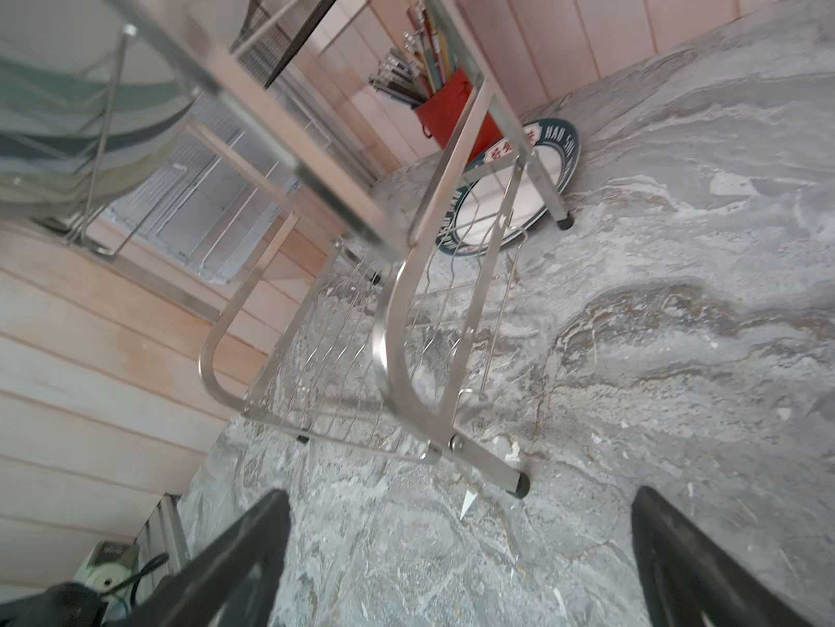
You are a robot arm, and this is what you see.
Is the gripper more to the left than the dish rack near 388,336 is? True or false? False
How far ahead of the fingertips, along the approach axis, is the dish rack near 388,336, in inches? 3.3
